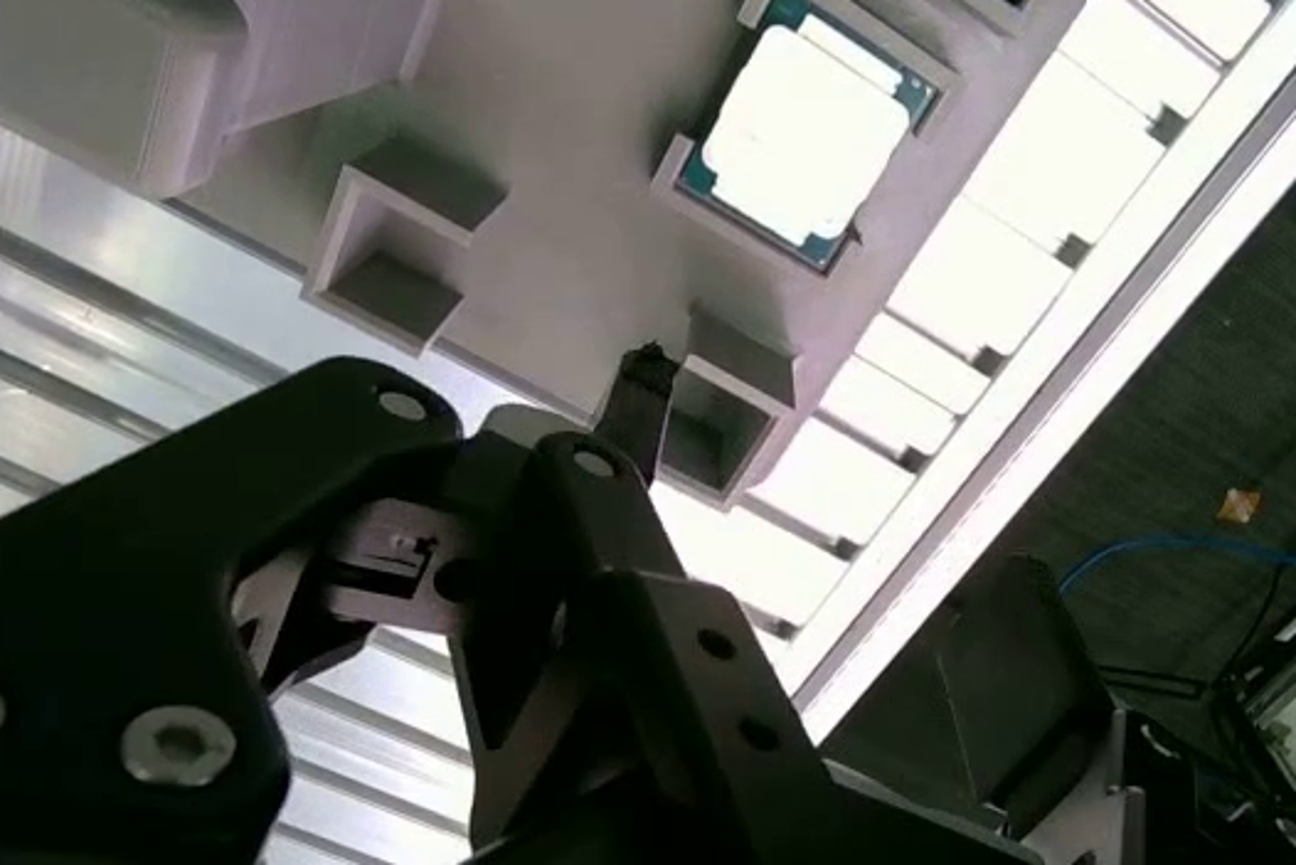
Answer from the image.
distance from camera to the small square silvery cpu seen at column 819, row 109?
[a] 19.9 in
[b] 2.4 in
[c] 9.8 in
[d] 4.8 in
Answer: c
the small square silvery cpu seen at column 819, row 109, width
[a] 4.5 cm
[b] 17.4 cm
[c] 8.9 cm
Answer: a
